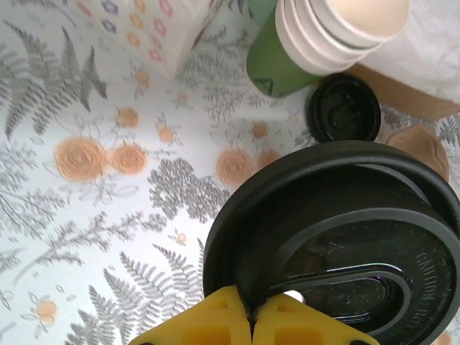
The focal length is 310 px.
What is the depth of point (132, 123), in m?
0.30
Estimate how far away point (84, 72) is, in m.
0.28
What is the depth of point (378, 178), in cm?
8.7
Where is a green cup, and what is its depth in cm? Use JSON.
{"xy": [276, 75], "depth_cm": 29.6}
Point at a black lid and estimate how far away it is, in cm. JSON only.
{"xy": [343, 108], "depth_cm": 37.5}
